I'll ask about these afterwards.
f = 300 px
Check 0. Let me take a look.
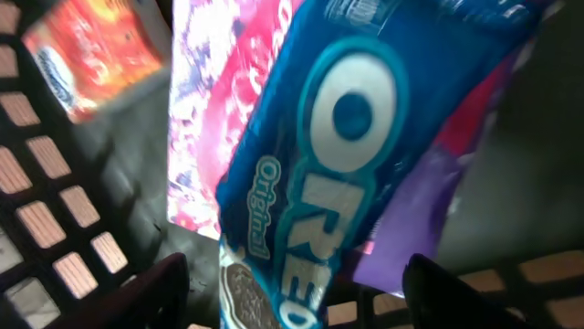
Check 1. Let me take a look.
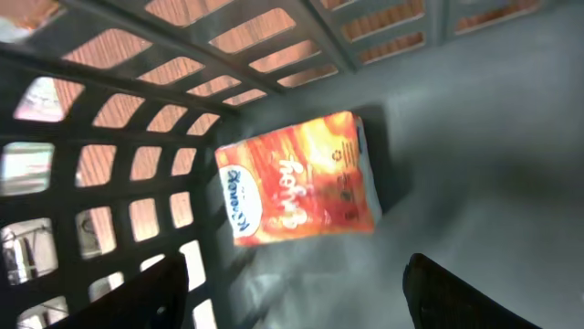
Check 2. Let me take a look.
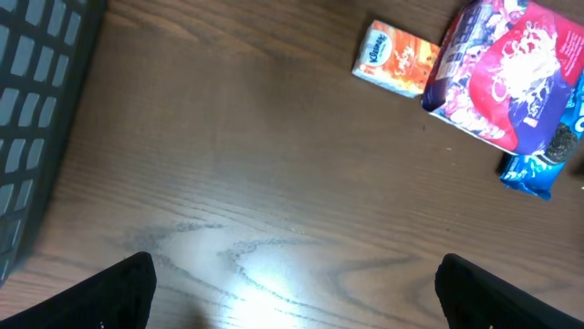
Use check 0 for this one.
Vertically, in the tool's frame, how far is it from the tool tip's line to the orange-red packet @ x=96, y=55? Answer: up 5.7 centimeters
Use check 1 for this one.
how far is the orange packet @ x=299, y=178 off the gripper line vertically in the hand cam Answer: up 0.9 centimeters
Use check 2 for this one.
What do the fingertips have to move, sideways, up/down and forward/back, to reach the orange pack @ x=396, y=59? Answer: right 10.2 centimeters, then up 3.7 centimeters, then forward 23.9 centimeters
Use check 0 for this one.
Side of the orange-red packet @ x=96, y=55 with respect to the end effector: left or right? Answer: left
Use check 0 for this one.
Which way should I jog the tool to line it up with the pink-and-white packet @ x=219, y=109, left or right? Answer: left
